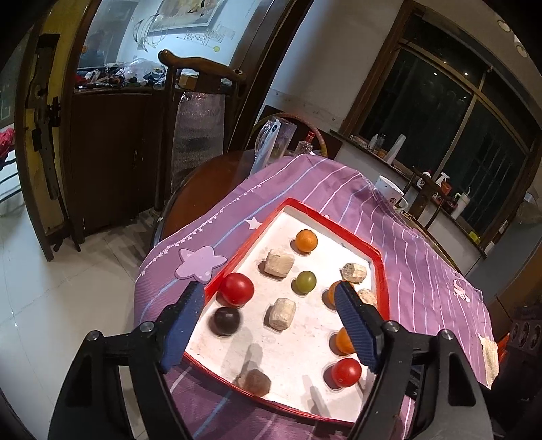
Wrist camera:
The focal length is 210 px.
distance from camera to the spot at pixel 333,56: 1.278 m
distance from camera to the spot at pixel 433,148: 1.269 m
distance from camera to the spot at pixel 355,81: 1.309 m
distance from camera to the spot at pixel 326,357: 0.182 m
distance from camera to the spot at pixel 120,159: 0.806 m
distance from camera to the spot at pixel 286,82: 1.567 m
